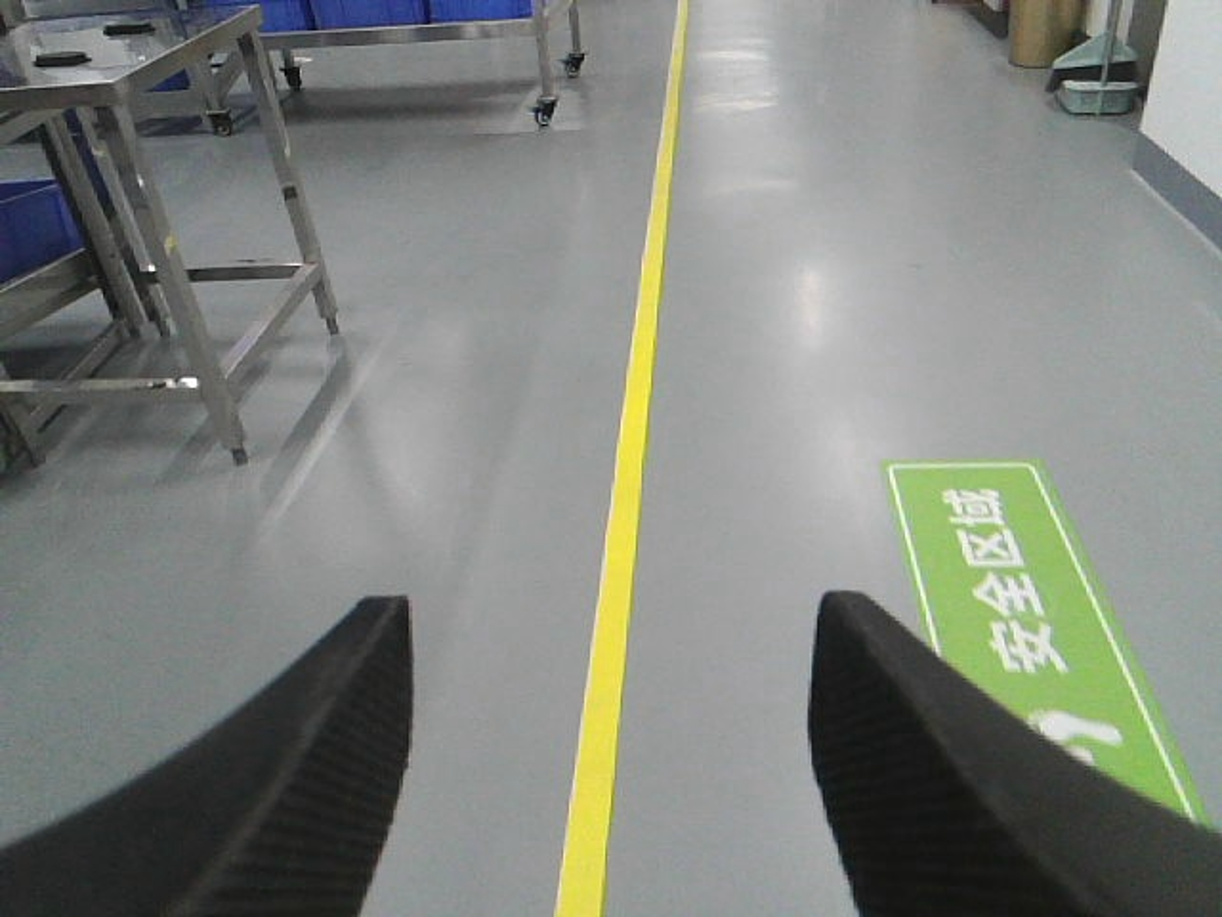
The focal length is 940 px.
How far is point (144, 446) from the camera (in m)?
2.09
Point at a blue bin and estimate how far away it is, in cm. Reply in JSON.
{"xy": [41, 211], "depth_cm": 229.6}
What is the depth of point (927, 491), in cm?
175.4
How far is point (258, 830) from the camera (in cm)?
6.9
